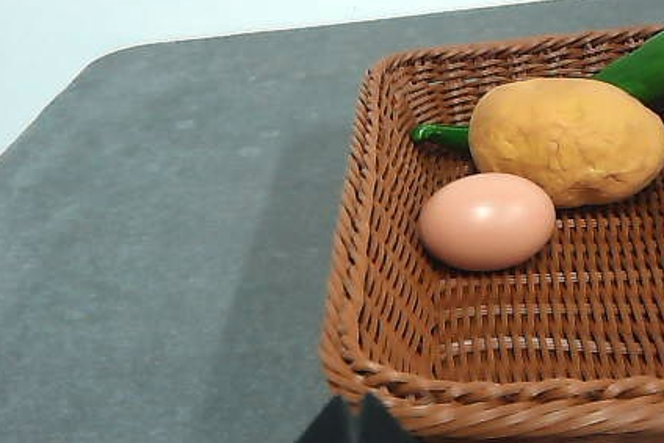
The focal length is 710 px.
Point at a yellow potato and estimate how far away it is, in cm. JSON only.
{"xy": [578, 135], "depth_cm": 32.0}
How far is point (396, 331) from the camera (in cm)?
26.5
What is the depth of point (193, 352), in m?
0.317
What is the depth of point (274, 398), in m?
0.288
